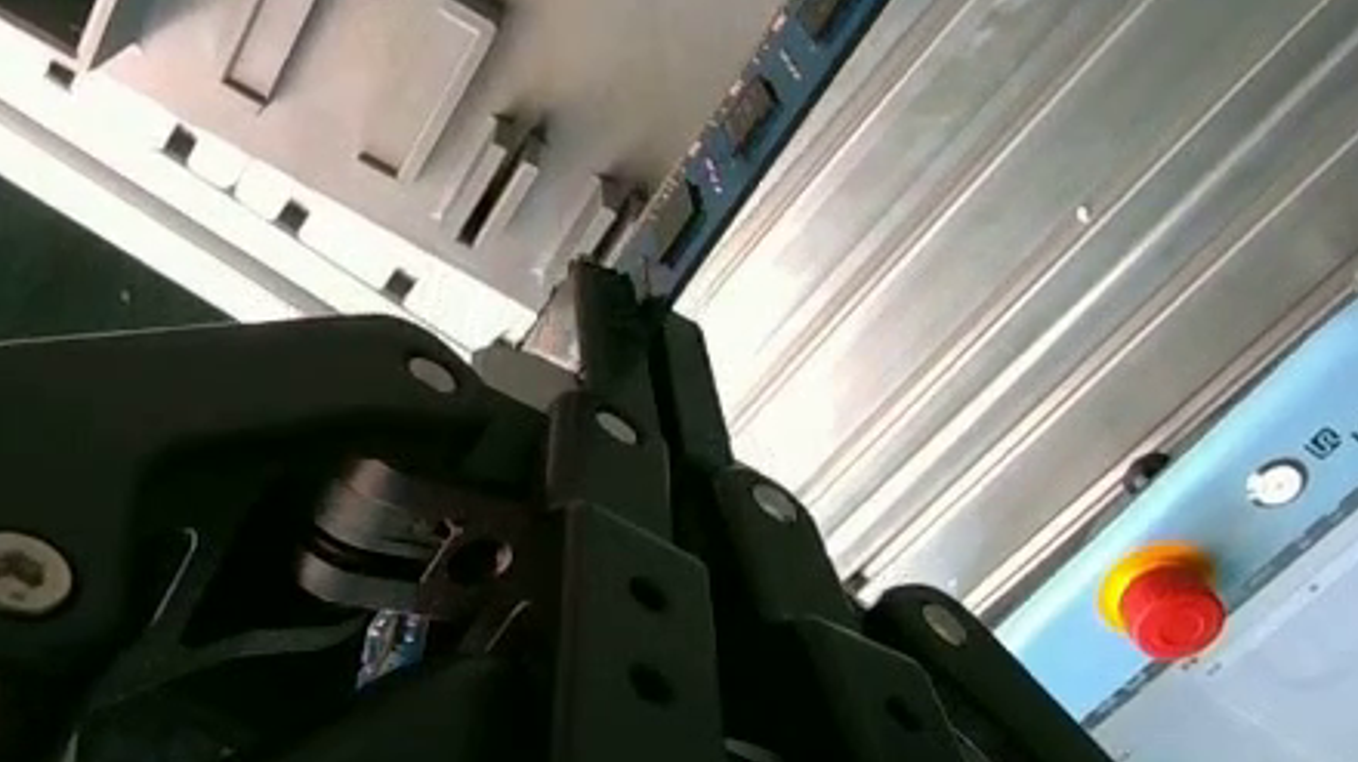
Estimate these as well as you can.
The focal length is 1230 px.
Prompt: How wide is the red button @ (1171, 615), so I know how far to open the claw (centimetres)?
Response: Approximately 2.7 cm.

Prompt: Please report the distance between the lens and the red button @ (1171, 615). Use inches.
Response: Roughly 14.8 in.

